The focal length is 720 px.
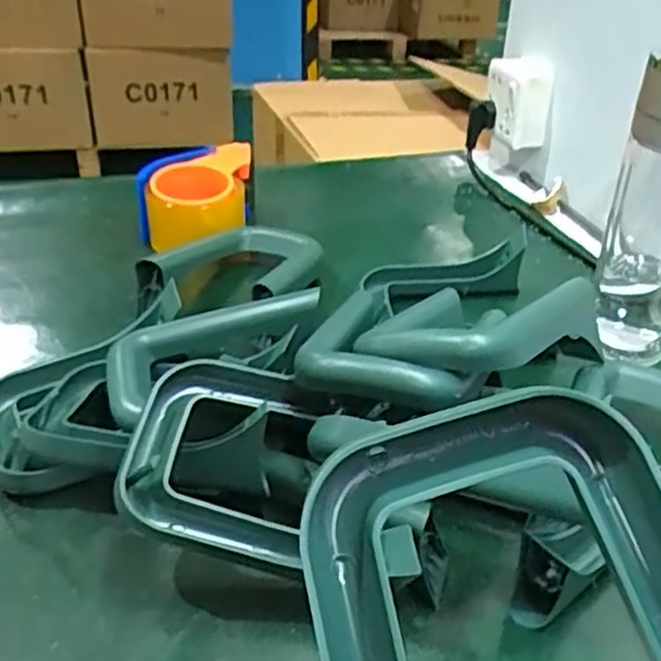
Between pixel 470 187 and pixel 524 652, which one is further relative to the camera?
pixel 470 187

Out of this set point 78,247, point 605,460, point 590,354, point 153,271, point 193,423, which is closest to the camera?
point 605,460

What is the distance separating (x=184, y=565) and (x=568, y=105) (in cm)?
93.0

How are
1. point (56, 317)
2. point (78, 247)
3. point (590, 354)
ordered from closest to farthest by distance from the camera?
point (590, 354) → point (56, 317) → point (78, 247)

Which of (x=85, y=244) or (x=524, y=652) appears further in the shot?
(x=85, y=244)

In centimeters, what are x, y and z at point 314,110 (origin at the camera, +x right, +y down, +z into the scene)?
(-2.5, -34.6, 113.4)

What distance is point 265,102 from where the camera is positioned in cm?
116.0

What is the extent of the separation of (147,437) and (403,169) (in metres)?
0.594

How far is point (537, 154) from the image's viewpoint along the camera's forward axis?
0.881m

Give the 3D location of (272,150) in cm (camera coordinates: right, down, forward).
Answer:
(-9.7, -30.4, 122.1)

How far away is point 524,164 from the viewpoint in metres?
0.898

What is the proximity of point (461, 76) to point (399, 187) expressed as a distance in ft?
1.808

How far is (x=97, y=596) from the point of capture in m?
0.396

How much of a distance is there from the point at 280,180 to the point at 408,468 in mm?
689

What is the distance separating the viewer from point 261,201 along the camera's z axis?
85.1 cm

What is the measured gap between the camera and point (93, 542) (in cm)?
42.8

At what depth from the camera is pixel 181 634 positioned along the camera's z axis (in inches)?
14.97

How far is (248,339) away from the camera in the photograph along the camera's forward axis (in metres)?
0.547

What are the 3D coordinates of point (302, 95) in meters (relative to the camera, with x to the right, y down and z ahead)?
(-0.045, -0.380, 1.162)

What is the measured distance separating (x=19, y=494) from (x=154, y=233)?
337 mm

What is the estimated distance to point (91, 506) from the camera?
450 mm

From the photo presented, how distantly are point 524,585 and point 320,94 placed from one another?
96.0cm

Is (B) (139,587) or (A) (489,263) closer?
(B) (139,587)
